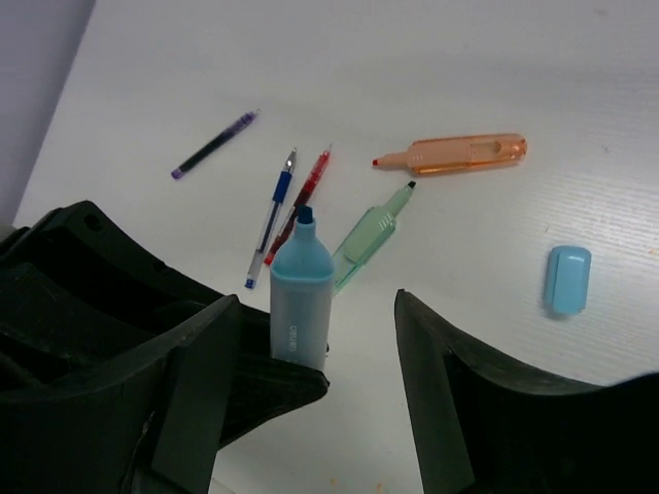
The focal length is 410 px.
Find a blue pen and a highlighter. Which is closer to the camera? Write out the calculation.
Blue pen: pixel (284, 177), depth ≈ 37.7 cm
Highlighter: pixel (428, 156), depth ≈ 31.6 cm
Depths: 31.6 < 37.7
Closer: highlighter
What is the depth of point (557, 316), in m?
0.270
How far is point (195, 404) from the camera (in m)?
0.101
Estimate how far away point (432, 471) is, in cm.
9.7
